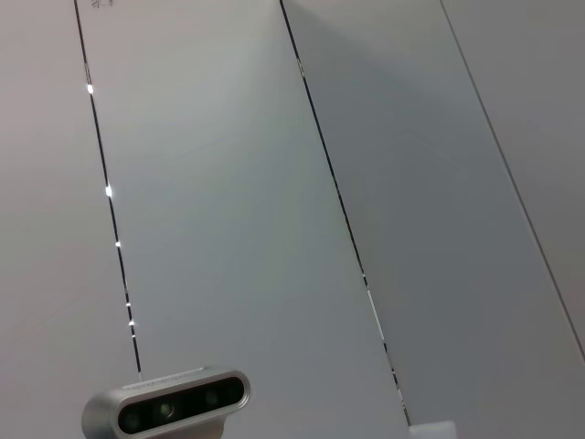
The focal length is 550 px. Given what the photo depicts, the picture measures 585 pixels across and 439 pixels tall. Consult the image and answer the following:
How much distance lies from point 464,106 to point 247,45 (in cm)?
52.4

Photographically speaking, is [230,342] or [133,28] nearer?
[230,342]

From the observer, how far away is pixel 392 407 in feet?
2.986

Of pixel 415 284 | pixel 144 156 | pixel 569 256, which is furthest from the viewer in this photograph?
pixel 144 156

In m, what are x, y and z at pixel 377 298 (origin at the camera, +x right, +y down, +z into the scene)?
(0.135, 0.132, 0.939)

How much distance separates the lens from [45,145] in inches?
35.08

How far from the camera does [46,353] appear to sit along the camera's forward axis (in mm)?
791

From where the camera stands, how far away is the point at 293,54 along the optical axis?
3.570 ft

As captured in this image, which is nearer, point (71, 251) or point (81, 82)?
point (71, 251)

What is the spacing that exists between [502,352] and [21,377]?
0.642 meters

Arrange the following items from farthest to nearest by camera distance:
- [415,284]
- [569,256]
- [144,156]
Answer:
[144,156], [415,284], [569,256]

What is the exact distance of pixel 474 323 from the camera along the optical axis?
2.386 ft

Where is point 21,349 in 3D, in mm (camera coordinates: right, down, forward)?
(-388, 181, 784)

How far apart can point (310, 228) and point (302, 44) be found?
0.361 m

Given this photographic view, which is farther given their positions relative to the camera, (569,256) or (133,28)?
(133,28)

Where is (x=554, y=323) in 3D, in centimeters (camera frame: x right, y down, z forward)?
(27.7, 11.1, 60.6)

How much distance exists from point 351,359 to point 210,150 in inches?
16.97

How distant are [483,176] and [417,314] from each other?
261mm

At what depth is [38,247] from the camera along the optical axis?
0.837m

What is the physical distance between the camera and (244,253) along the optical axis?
92.4 centimetres

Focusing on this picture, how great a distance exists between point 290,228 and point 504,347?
1.352 ft

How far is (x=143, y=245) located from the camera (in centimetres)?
88.1

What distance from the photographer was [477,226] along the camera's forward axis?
69.3cm
